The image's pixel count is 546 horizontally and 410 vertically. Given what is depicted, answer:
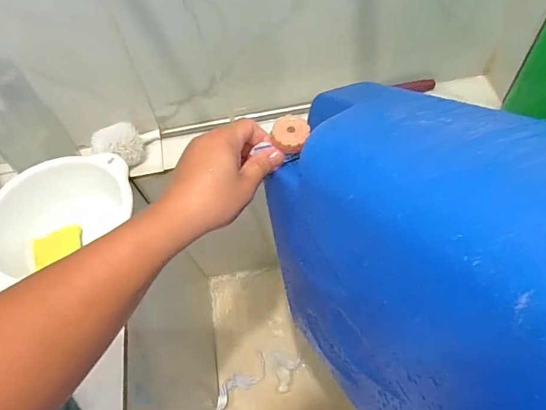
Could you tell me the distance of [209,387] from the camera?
861 millimetres

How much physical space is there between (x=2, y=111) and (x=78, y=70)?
145 millimetres

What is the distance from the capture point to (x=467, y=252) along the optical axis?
203mm

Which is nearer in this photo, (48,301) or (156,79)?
(48,301)

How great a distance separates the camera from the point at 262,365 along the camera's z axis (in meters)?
0.895

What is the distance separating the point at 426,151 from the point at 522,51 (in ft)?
1.750

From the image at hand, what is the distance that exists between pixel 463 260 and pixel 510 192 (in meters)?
0.042

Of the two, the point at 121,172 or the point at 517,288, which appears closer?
the point at 517,288

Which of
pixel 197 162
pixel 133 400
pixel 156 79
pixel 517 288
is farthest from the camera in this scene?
pixel 156 79

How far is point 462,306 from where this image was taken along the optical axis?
20.9 cm

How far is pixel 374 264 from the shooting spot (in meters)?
0.274

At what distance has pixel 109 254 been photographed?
298 millimetres

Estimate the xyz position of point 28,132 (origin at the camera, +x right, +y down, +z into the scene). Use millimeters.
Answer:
(-367, -110, 615)

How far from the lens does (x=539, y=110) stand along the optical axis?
57.1 cm

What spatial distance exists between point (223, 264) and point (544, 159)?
3.997ft

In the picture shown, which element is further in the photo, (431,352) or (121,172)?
(121,172)

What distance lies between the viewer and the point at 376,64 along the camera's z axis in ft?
2.225

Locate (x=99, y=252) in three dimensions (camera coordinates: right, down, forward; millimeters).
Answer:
(-127, 35, 300)

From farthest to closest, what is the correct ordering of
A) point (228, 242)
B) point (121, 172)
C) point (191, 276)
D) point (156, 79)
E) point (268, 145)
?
point (228, 242), point (191, 276), point (156, 79), point (121, 172), point (268, 145)

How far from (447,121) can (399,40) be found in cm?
42.8

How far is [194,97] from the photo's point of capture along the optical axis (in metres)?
0.689

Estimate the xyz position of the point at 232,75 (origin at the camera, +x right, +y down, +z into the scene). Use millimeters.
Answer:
(-65, -212, 664)

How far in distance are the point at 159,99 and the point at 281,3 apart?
0.251 m
